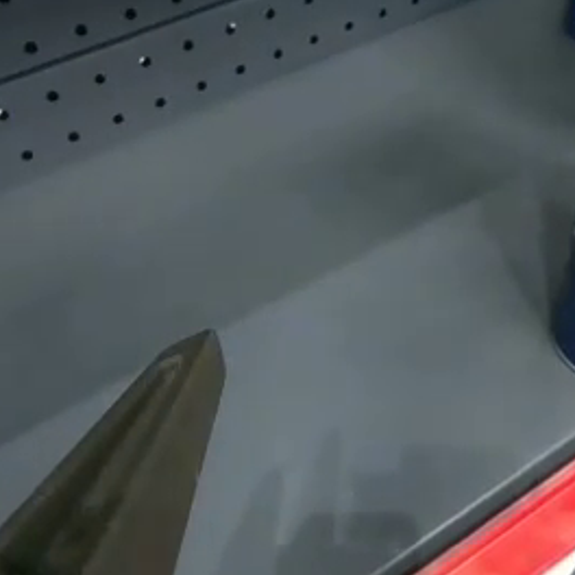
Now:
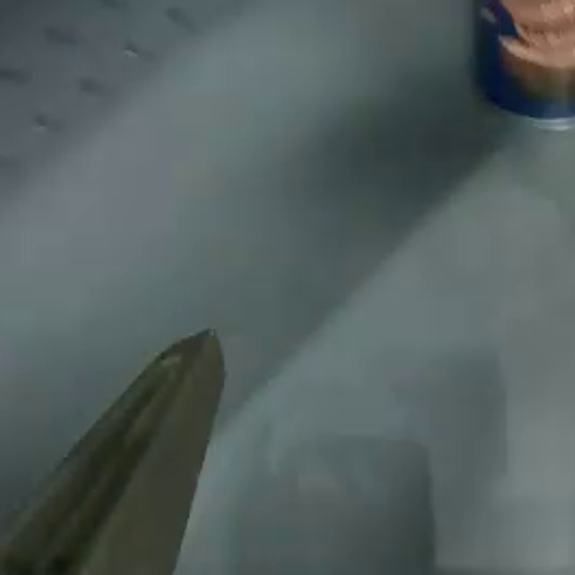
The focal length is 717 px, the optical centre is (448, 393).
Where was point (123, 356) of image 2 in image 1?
[156, 268]
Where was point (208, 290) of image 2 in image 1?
[231, 241]
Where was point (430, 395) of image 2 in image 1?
[360, 348]
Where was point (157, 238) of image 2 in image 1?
[209, 198]
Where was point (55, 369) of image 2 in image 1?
[107, 265]
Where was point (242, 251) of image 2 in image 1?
[265, 221]
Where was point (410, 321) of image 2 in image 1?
[365, 296]
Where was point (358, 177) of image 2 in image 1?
[366, 192]
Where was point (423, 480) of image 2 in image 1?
[333, 401]
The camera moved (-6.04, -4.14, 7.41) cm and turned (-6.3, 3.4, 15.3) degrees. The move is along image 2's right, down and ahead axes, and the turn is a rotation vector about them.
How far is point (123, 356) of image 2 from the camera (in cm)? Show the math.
Same point in image 1: (156, 268)
Lens distortion: small
Corrected for the turn = (156, 268) rotated by (6.3, -3.4, -15.3) degrees = (64, 273)
Parallax in y = 273 − 356 = -83 px
Pixels from centre = 273 − 393 = -120 px
Depth = (focal length × move down − pixels from centre × move ahead) ÷ parallax = (717 × (-4.14) − (-120) × 7.41) ÷ (-83) = (-2968.38 − (-889.2)) ÷ (-83) = -2079.18 ÷ (-83) = 25.1 cm
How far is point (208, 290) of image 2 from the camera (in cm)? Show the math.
Same point in image 1: (231, 241)
Lens distortion: small
Corrected for the turn = (231, 241) rotated by (6.3, -3.4, -15.3) degrees = (133, 225)
Parallax in x = 133 − 208 = -75 px
Pixels from centre = 133 − 448 = -315 px
Depth = (focal length × move right − pixels from centre × move ahead) ÷ parallax = (717 × (-6.04) − (-315) × 7.41) ÷ (-75) = (-4330.68 − (-2334.15)) ÷ (-75) = -1996.53 ÷ (-75) = 26.6 cm
